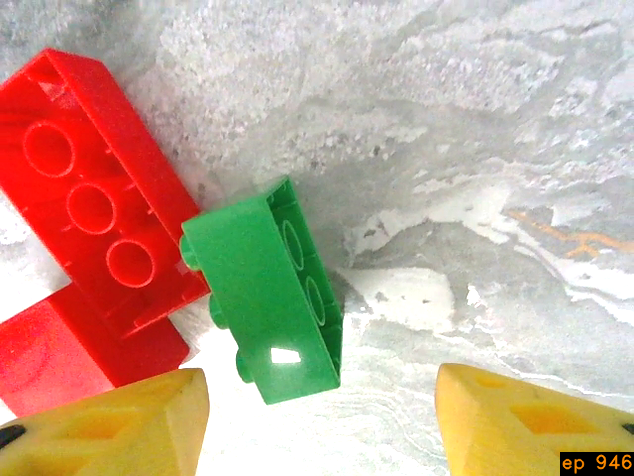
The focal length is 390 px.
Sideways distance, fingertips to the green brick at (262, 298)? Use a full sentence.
The off-center distance of the green brick at (262, 298) from the gripper centerline is 13mm to the left.
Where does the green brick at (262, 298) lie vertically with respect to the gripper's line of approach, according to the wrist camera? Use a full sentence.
In the gripper frame, the green brick at (262, 298)'s up/down displacement from the approach line is 24mm up.
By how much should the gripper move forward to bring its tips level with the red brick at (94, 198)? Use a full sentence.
For the fingertips to be even with the red brick at (94, 198), the arm must advance 20mm.
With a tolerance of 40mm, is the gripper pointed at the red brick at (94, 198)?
No
